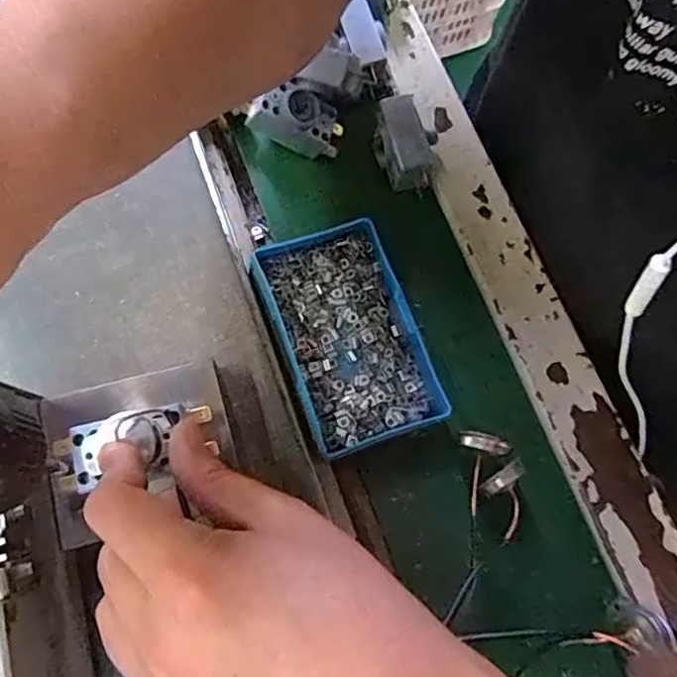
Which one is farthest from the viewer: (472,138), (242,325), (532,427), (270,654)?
(472,138)

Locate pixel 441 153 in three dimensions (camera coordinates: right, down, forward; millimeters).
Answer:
(59, -111, 363)

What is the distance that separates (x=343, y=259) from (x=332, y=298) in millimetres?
23

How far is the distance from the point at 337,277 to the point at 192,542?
7.30 inches

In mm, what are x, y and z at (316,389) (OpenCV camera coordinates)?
(-14, 27, 313)

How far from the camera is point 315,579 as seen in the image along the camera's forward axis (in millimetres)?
176

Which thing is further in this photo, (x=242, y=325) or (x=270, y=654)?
(x=242, y=325)

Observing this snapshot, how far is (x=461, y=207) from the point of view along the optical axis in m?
0.357

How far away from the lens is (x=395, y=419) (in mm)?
313

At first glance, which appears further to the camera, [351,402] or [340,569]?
[351,402]

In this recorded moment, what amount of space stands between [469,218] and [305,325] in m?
0.118

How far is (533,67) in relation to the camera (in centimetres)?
30.0

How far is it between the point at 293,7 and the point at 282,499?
174 millimetres

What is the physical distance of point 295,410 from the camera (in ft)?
0.997

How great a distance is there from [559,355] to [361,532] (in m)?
0.145

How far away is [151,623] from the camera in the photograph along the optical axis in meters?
0.172

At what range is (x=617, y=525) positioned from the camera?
318 mm

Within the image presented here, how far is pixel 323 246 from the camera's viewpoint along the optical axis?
1.077ft

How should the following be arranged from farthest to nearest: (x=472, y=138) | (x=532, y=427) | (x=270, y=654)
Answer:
(x=472, y=138) → (x=532, y=427) → (x=270, y=654)

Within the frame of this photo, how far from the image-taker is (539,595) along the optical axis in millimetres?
312

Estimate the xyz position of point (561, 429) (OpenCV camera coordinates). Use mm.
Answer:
(115, 48, 329)

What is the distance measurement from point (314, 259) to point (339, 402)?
0.080 metres

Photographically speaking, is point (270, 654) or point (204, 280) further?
point (204, 280)
